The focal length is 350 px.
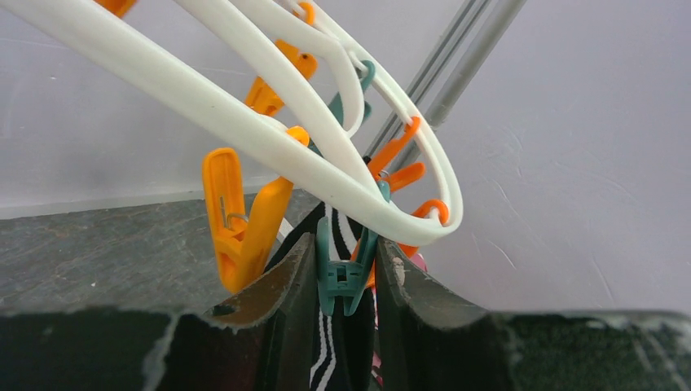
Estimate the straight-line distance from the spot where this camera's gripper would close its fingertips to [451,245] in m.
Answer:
0.62

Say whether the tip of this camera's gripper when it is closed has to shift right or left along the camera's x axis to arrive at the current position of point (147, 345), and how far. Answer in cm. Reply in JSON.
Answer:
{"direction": "left", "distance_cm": 1.6}

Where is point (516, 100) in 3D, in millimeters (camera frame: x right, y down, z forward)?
(284, -166, 604)

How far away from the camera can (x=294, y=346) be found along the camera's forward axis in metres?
0.08

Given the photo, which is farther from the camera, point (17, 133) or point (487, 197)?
point (487, 197)

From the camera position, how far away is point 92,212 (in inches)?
20.17

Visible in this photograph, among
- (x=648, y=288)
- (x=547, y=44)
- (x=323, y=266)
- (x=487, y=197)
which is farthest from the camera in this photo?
(x=487, y=197)

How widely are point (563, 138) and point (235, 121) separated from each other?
602 mm

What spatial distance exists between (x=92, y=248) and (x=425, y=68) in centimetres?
64.2

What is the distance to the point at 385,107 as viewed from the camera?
29.57 inches

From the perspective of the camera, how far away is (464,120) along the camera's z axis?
2.220 feet

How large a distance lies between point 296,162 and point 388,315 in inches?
1.85

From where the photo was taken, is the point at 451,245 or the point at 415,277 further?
the point at 451,245

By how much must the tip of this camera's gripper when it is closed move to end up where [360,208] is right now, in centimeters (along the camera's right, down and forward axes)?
(0.5, -1.5, -3.9)

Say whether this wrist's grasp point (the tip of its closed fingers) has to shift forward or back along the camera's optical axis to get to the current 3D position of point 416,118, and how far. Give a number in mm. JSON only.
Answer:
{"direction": "forward", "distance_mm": 48}

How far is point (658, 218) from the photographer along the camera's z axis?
0.48 meters

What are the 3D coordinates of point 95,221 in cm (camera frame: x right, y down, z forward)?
(-36.9, 3.7, 50.4)

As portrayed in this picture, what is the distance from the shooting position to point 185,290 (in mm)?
499

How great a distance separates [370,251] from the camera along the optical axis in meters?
0.13

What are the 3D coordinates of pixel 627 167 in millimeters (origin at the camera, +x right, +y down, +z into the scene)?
(399, -42, 504)

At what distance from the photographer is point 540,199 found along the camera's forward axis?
59.3 cm

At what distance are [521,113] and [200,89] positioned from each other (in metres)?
0.62

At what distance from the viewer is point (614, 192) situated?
20.39 inches

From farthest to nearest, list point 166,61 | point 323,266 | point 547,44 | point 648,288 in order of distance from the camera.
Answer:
point 547,44 > point 648,288 > point 323,266 > point 166,61

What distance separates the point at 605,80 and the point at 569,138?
9.2 centimetres

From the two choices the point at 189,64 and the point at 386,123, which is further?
the point at 386,123

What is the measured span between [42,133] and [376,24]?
49.0cm
